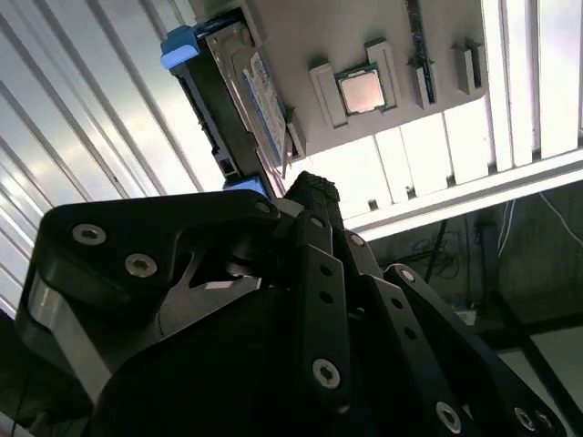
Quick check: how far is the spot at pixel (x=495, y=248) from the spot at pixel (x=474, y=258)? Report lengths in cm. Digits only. 8.4
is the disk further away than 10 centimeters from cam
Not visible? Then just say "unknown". yes
